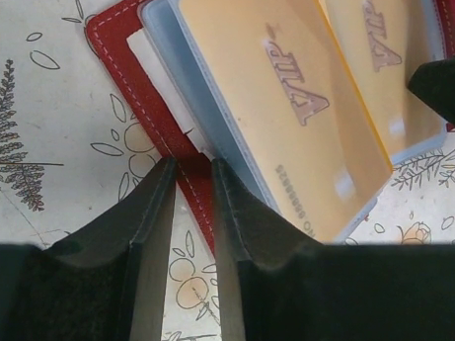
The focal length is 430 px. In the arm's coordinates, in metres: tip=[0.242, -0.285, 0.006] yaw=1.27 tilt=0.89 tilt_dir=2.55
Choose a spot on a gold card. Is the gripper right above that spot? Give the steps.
Gold card: at (264, 38)
Spot straight below the gripper: (192, 166)
Error right in the image ≈ 0.015 m
Error up in the image ≈ 0.042 m
Image right, in the arm's axes = (cos(yaw), sin(yaw)) = (cos(1.27), sin(1.27)) = (0.296, 0.955)
Image up, in the arm's axes = (-sin(yaw), cos(yaw)) = (-0.955, 0.296)
Move = error right × image right + error up × image up = 0.015 × (0.296, 0.955) + 0.042 × (-0.955, 0.296) = (-0.036, 0.027) m
Goal = tip + move = (0.242, -0.285) + (-0.036, 0.027) = (0.206, -0.258) m
Length of the move = √((-0.036)² + 0.027²) = 0.045 m
Lined up (within 0.02 m)? 0.045 ≥ 0.02, so no
